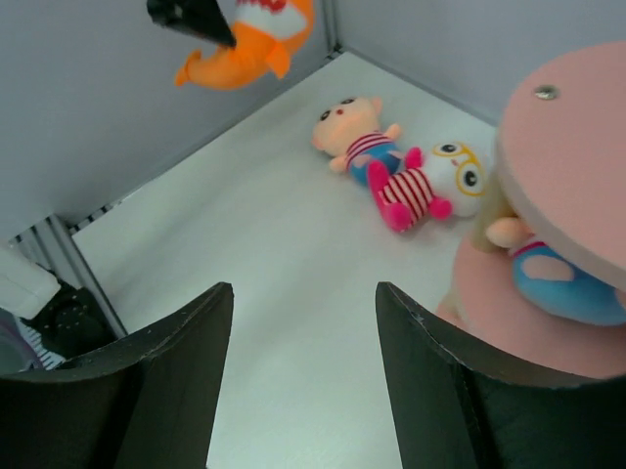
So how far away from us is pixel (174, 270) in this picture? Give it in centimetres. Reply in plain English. The camera is separated from pixel (174, 270) by 62.6 centimetres.
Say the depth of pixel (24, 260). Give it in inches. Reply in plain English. The range from the camera to pixel (24, 260) is 17.0 inches.
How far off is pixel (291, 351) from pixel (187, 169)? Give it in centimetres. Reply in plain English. Measured in 3D, the distance from pixel (187, 169) to pixel (291, 351) is 42.5 centimetres.
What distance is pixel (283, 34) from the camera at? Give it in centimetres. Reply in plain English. The distance from the camera to pixel (283, 34) is 50.8 centimetres.
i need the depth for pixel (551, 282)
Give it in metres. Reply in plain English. The depth of pixel (551, 282) is 0.269 metres.
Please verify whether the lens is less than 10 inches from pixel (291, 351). No.
